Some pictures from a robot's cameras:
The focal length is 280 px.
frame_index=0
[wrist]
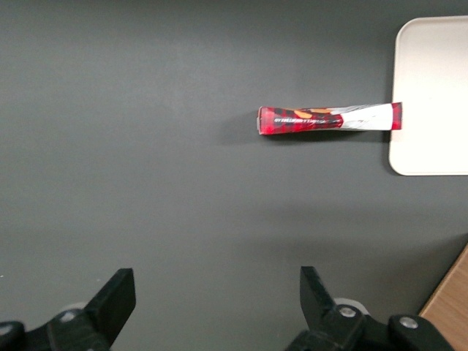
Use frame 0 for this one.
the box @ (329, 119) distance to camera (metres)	0.403
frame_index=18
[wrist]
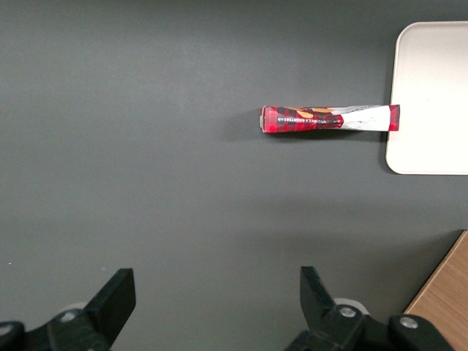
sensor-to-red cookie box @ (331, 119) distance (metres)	0.421
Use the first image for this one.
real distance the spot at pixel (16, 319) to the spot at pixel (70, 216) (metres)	0.259
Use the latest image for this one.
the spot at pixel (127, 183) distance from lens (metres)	0.564
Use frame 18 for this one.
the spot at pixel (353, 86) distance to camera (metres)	0.517
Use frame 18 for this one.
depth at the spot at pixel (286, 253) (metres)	0.576
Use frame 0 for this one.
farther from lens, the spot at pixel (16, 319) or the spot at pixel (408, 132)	spot at pixel (16, 319)
